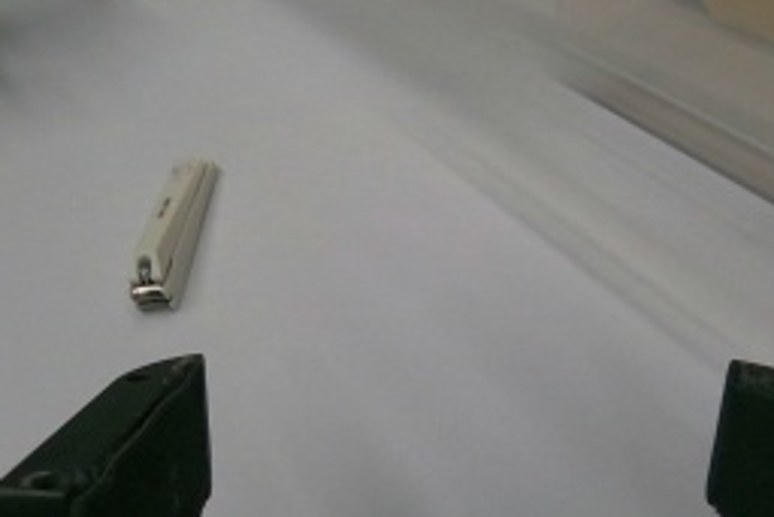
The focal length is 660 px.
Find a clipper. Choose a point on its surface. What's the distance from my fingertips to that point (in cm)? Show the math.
Where the fingertips would meet: pixel (446, 392), depth ≈ 11.2 cm
Clipper: pixel (176, 228), depth ≈ 21.9 cm
Forward = object depth − fingertip depth = 21.9 − 11.2 = 10.7 cm
Right of the fingertips ≈ -8.1 cm
Down from the fingertips ≈ -4.7 cm
Straight-line distance = √(forward² + right² + down²) = √(10.7² + (-8.1)² + (-4.7)²) = 14.2 cm
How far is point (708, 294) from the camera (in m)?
0.18
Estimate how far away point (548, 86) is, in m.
0.25
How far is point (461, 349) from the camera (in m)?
0.18
